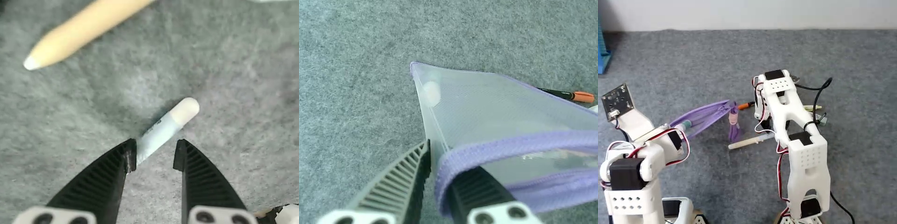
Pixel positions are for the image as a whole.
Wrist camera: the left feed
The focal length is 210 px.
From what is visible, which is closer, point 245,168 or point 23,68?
point 23,68

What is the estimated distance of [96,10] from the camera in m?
0.079

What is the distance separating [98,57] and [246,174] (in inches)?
5.74

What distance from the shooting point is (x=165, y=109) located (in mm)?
121

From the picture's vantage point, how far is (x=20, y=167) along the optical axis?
0.127 m

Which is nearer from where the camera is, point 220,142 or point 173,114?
point 173,114

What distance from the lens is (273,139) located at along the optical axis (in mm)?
152

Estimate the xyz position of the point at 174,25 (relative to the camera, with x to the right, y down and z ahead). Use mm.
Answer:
(9, -39, 95)

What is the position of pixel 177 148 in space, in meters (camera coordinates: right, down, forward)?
(0.013, 0.021, 0.120)

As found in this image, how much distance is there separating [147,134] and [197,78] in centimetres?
4.3

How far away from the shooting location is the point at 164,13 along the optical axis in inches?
3.60

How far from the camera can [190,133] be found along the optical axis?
135 mm

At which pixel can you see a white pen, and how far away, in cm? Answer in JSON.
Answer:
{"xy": [163, 128], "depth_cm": 11.7}

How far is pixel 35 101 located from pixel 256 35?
0.372 ft

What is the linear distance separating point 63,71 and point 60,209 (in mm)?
59

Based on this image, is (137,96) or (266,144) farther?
(266,144)

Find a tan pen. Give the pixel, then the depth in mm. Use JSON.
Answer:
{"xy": [84, 25], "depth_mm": 81}

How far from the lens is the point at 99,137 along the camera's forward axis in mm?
124

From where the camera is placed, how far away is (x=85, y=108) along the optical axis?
4.39 inches
